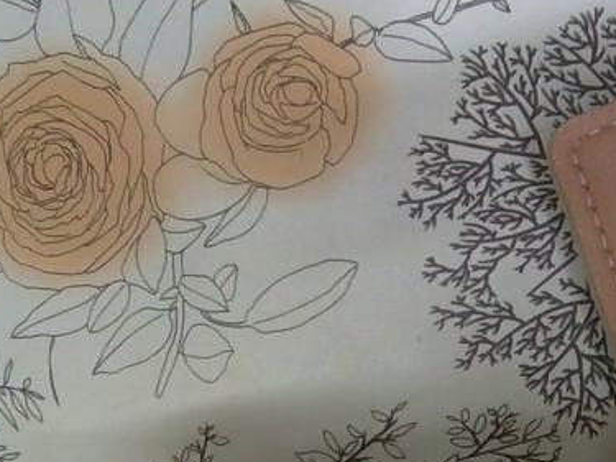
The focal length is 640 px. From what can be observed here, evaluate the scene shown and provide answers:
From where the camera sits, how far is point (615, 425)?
88 mm

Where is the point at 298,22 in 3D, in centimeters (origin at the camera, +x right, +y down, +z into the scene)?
(-0.1, -3.3, 10.4)

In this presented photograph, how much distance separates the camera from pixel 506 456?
92 millimetres

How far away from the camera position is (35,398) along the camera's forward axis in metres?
0.12

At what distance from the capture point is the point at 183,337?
10.9cm

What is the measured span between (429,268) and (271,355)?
29 millimetres

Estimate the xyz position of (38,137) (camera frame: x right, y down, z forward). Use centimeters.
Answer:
(-4.7, -1.6, 11.8)

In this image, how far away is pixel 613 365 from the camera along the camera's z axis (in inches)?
3.47

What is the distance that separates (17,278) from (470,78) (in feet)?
0.28

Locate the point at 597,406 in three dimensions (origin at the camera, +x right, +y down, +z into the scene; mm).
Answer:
(42, 26, 88)

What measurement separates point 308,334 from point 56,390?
4.8 cm

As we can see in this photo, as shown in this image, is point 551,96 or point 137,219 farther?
point 137,219

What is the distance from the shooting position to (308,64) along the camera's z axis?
0.10 meters

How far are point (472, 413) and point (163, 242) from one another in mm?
58

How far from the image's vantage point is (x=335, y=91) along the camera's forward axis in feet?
0.33

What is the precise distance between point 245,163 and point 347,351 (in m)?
0.03

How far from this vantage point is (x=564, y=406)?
90 mm

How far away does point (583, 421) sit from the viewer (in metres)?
0.09

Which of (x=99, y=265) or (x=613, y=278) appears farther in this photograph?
(x=99, y=265)

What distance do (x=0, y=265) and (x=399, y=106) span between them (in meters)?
0.08
